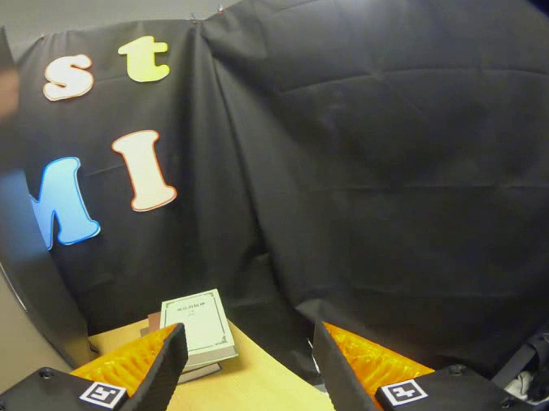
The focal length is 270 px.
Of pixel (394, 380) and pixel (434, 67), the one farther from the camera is pixel (434, 67).
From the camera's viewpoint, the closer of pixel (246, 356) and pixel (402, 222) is pixel (246, 356).
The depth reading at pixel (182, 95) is 86 cm.
